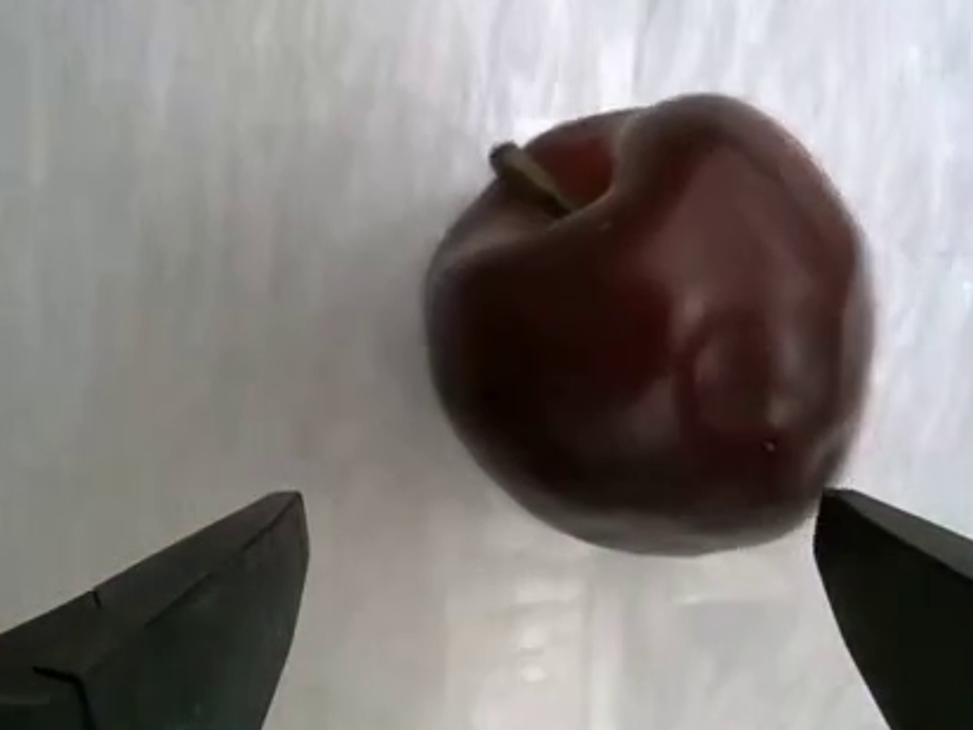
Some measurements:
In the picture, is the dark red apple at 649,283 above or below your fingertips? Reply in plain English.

In the picture, the dark red apple at 649,283 is above the fingertips.

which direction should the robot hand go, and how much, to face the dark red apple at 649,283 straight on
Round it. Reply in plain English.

Slide 1 cm to the right and 3 cm up.

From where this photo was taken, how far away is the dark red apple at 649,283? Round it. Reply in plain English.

The dark red apple at 649,283 sits about 10 cm away.

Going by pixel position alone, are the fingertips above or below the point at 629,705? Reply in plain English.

In the image, the fingertips are above the point at 629,705.

